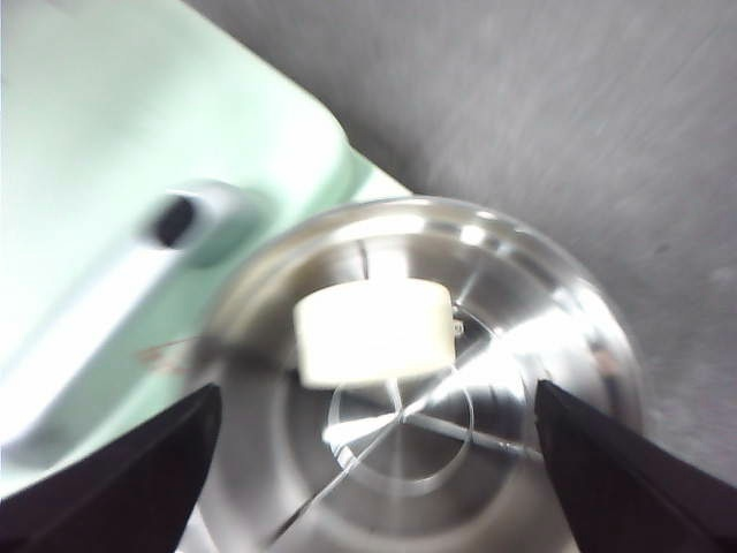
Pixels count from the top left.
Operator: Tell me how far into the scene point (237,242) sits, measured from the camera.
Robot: 0.221 meters or so.
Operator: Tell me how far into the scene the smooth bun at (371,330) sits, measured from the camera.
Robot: 0.183 meters or so.
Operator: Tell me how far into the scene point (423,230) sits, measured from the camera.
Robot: 0.179 meters or so.
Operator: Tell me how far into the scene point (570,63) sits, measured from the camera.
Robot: 0.346 meters or so.
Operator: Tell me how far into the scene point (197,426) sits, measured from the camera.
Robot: 0.107 meters or so.
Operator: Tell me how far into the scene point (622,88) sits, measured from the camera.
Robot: 0.343 meters or so.
